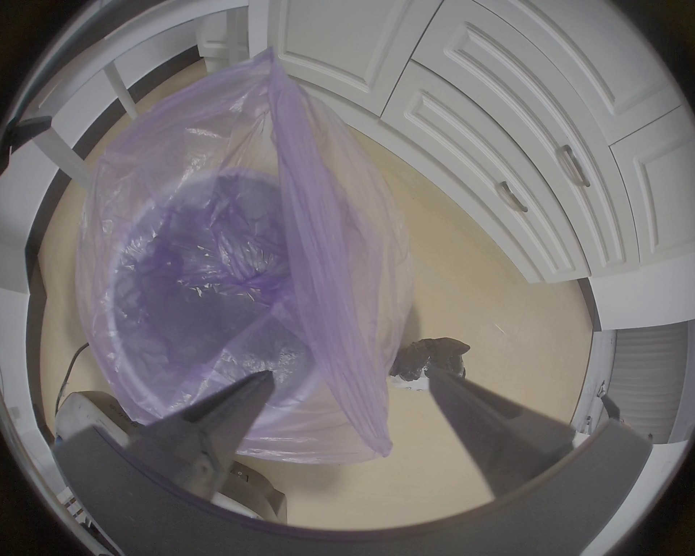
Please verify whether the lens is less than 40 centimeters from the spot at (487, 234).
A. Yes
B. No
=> B
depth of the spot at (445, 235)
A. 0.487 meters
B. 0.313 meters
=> A
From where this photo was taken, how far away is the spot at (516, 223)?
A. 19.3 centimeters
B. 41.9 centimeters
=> B
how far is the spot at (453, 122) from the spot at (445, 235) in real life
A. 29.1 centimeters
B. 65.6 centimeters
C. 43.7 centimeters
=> A
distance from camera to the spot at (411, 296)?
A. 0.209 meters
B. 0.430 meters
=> B
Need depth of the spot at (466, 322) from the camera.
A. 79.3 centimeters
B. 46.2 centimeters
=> B
